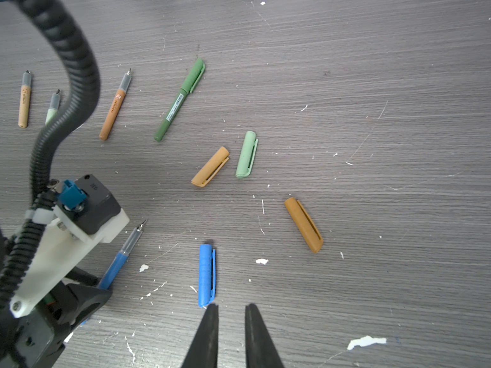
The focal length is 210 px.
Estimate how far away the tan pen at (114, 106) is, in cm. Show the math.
True size: about 12.0 cm
Edge pixels: (101, 139), (130, 71)
Size in pixels = sqrt((130 - 101)^2 + (139 - 71)^2) = 74 px
Distance from the camera = focal length * true size / size in pixels = 210 * 12.0 / 74 = 34.1 cm
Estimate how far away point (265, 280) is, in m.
0.22
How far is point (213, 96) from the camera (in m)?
0.31
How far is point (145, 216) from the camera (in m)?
0.27
